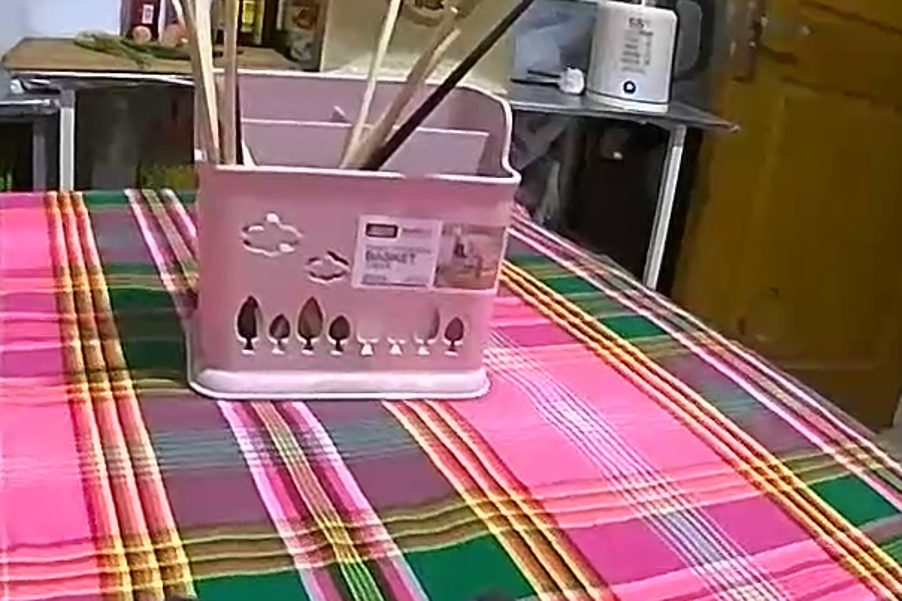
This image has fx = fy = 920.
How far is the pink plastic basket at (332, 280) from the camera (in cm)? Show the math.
True span ~ 13.9 cm
Opposite edges: (198, 232), (503, 248)
Span in pixels = sqrt((503 - 198)**2 + (248 - 232)**2) = 305 px
Depth = focal length * true span / span in pixels = 920 * 13.9 / 305 = 41.9 cm
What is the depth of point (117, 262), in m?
0.578
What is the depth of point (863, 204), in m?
1.713
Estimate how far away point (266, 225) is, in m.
0.393
